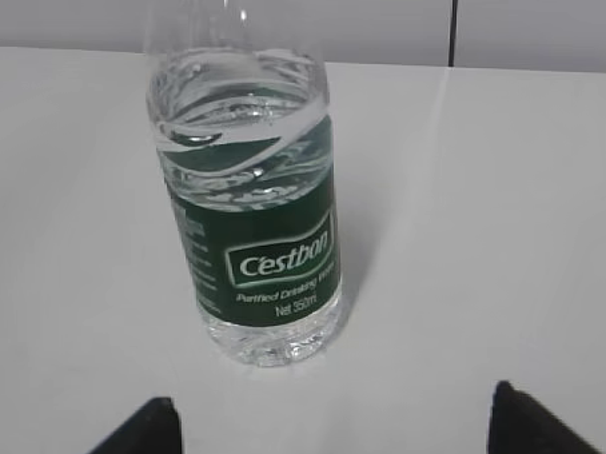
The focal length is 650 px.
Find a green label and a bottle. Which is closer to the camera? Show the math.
Green label: pixel (264, 266), depth ≈ 22.9 cm
Bottle: pixel (238, 90), depth ≈ 20.2 cm
Compare the depths: 20.2 < 22.9
Closer to the camera: bottle
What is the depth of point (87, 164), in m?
0.401
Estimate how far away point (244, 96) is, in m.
0.202
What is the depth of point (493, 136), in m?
0.396
